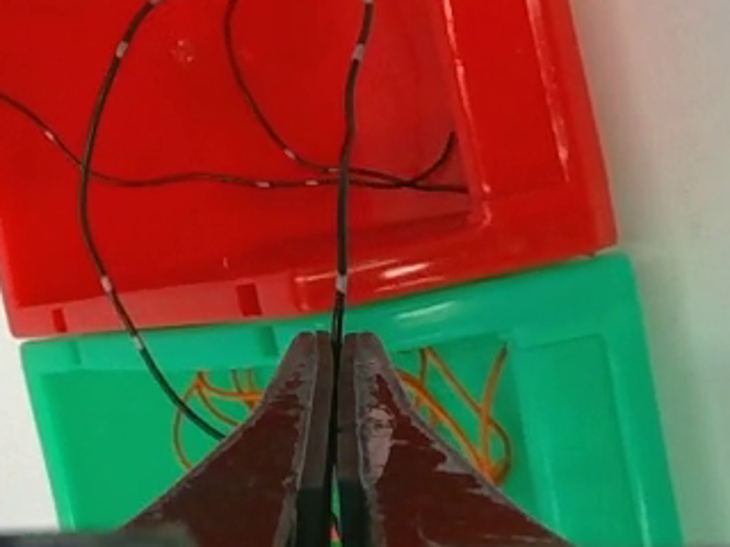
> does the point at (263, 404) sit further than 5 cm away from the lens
Yes
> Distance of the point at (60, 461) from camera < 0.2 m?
No
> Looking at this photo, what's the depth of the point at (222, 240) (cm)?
31.4 cm
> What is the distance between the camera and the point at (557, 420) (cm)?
20.6 cm
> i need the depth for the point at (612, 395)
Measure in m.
0.207 m
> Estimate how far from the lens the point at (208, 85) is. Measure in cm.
30.0 cm
